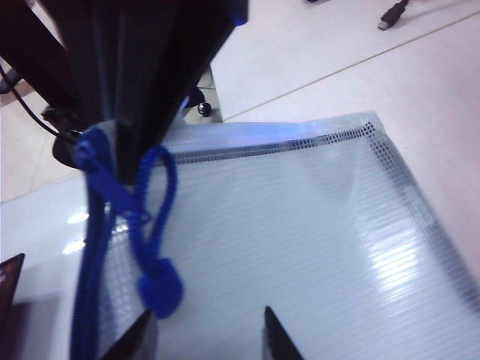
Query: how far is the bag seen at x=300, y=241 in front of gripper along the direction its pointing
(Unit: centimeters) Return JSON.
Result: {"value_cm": 17.3}
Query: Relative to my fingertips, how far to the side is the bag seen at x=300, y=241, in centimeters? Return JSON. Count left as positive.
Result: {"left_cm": -5.6}
